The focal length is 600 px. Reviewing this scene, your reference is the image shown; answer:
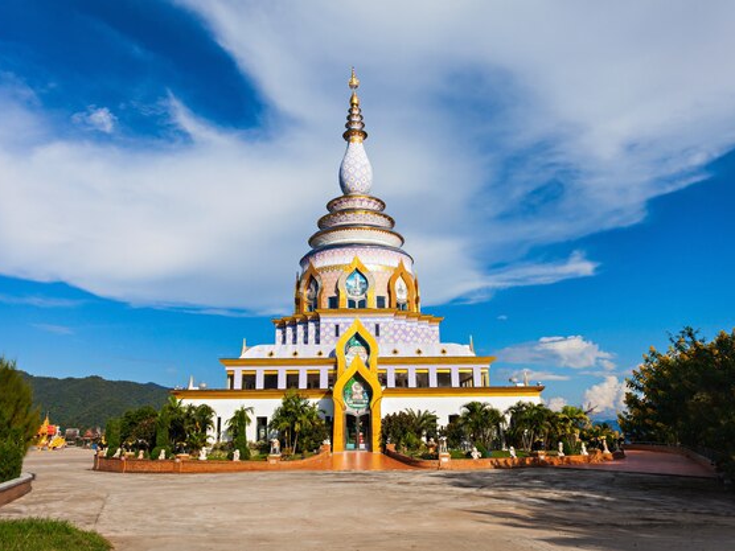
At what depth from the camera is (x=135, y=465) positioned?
1201 inches

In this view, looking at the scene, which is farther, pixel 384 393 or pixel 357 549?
pixel 384 393

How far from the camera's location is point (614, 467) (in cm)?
2909

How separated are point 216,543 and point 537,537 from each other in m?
6.49

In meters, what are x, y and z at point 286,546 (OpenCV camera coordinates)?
(-1.57, 5.24, 11.59)

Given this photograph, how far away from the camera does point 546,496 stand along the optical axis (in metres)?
18.8

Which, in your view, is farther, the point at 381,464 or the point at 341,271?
the point at 341,271

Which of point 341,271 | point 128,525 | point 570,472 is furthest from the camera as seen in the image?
point 341,271

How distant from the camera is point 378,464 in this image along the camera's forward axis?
30923mm

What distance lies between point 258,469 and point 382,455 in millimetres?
9110

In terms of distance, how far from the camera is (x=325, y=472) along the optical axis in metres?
28.0

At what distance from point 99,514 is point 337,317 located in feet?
103

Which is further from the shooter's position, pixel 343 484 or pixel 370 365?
pixel 370 365

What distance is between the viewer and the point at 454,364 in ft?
141

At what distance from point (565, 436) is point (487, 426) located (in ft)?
14.3

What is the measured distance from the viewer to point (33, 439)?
89.0ft

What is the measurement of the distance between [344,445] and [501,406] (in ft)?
35.2

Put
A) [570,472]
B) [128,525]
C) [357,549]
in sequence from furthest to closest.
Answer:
1. [570,472]
2. [128,525]
3. [357,549]

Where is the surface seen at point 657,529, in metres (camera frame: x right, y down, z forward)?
(6.39, 5.60, 13.38)

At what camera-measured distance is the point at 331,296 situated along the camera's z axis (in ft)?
161

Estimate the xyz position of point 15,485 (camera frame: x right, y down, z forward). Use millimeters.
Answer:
(-11207, 6688, 18888)

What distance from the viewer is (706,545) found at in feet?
37.5

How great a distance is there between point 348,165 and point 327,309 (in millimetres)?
14356
